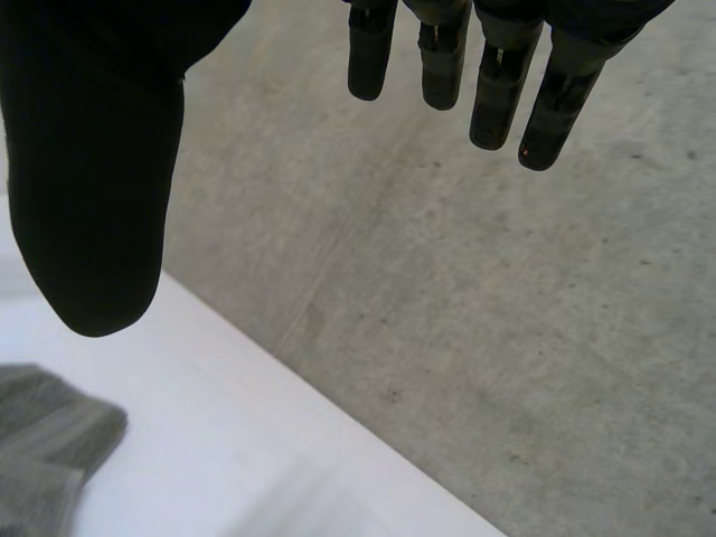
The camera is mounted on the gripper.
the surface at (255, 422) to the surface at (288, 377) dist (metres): 0.14
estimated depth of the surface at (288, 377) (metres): 0.75
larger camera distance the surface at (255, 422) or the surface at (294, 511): surface at (255, 422)
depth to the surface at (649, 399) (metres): 0.60
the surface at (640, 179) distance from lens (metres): 0.60
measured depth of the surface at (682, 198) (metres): 0.59
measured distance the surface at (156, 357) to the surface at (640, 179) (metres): 0.72
